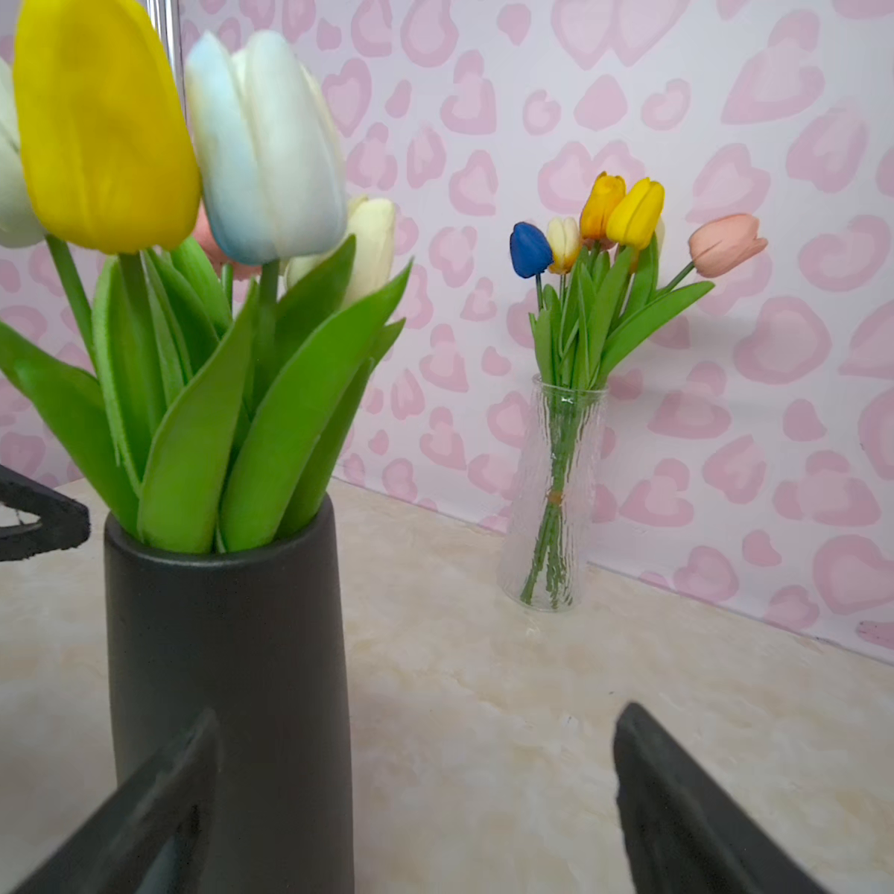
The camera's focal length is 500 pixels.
Report fingertip-to-yellow tulip near (107, 153) range. 12.0 cm
Check whether the end effector's approach axis comes within 4.9 cm of the stem near (77, 287). no
What lateral correction lines the TCP up with the black vase near (226, 628)? 5.2 cm left
If the end effector wanted to touch the cream tulip near (261, 125), how should it shift along each of its own axes? 3.0 cm left, 9.7 cm up and 6.0 cm forward
Is the black vase near (226, 628) still farther away than 1.9 cm along the line the tool tip is pointing? yes
Moving forward 20 cm along where it's aimed, does the hand stay short of the stem near (77, 287)? no
